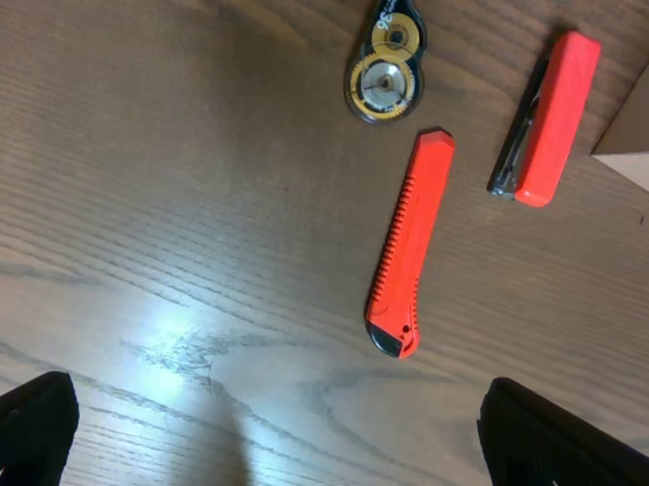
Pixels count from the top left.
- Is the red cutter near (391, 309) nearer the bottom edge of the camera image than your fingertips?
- no
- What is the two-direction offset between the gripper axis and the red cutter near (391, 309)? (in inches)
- right 3 in and down 4 in
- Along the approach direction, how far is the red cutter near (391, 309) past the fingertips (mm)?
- 165 mm
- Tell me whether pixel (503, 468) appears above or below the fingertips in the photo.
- below
